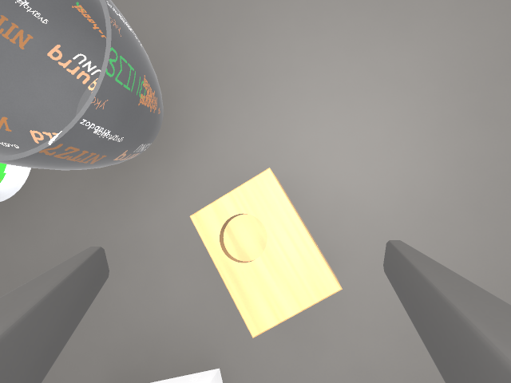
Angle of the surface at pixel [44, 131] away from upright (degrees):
17
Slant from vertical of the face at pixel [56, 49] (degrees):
14
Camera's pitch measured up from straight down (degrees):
12
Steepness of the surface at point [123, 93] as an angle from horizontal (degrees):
86
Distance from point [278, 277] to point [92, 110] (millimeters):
103
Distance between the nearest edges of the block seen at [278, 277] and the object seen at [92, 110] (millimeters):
49
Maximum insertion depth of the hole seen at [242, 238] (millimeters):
6
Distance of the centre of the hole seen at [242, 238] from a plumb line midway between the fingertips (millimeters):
10
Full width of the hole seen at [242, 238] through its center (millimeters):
22
